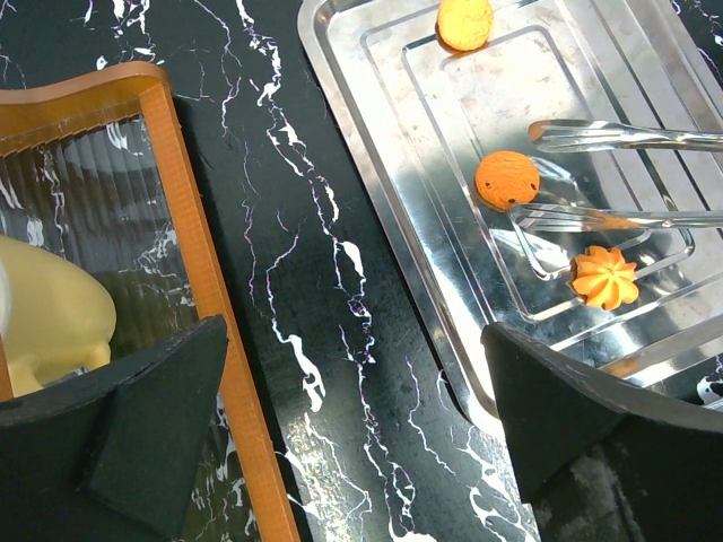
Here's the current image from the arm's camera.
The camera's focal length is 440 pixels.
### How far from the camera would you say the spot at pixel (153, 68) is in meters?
0.293 m

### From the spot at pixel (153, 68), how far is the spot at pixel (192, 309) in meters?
0.165 m

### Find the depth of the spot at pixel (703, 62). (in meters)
0.311 m

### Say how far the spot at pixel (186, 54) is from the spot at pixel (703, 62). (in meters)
0.376 m

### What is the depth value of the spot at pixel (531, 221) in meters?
0.305 m

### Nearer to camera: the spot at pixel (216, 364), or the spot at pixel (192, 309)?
the spot at pixel (216, 364)

